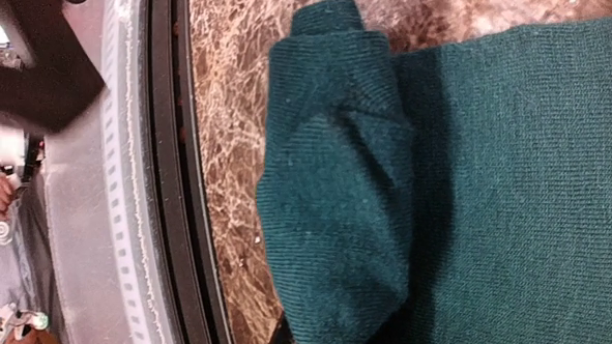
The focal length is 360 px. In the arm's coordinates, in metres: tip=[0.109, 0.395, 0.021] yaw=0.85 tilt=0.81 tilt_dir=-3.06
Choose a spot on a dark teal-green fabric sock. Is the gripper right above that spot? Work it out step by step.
Dark teal-green fabric sock: pixel (461, 194)
Spot straight below the gripper: (345, 315)
Gap right in the image ≈ 0.028 m
Gap up in the image ≈ 0.032 m
Image right, in the arm's axes = (cos(yaw), sin(yaw)) = (cos(0.85), sin(0.85)) = (0.660, 0.751)
Image up, in the arm's axes = (-sin(yaw), cos(yaw)) = (-0.751, 0.660)
Move = gap right × image right + gap up × image up = 0.028 × (0.660, 0.751) + 0.032 × (-0.751, 0.660) = (-0.006, 0.042) m
New position = tip + move = (0.109, 0.395) + (-0.006, 0.042) = (0.103, 0.437) m
Length of the move = √((-0.006)² + 0.042²) = 0.042 m
Lined up (within 0.02 m)? 0.042 ≥ 0.02, so no
